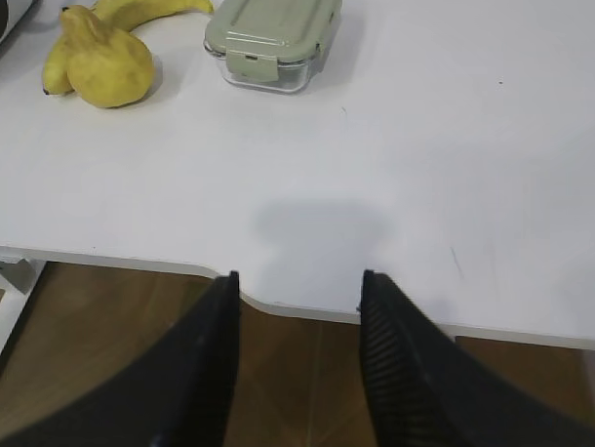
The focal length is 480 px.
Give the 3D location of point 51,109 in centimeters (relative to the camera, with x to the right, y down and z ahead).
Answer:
(-22.8, -10.5, 44.5)

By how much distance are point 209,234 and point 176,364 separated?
29.1cm

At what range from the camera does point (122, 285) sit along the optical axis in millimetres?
1286

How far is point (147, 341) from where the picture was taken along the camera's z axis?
3.944 feet

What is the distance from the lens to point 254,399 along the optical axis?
3.693 ft

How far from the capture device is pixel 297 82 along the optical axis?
43.3 centimetres

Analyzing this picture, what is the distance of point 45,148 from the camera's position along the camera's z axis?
0.419 metres

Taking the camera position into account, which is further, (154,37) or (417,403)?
(154,37)

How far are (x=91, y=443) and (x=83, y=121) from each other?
43.1cm

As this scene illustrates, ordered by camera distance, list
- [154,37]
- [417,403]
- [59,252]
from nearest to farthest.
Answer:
[417,403] < [59,252] < [154,37]

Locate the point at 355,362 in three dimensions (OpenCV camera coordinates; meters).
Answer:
(0.140, 0.333, 1.165)

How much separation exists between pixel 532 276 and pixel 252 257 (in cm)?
20.1

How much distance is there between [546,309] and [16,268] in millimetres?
1241

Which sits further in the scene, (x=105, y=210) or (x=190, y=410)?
(x=105, y=210)

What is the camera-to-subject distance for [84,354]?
118.7cm

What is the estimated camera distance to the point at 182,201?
0.385 meters

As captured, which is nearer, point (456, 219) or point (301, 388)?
point (456, 219)

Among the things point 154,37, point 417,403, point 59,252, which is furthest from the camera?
point 154,37

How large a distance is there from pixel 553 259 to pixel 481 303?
2.71 inches

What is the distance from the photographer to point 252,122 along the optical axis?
0.432m

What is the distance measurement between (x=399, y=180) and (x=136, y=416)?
0.349 meters

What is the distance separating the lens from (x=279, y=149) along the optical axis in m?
0.414

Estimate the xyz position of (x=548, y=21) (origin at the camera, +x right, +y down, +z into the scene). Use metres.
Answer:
(0.270, -0.216, 0.507)
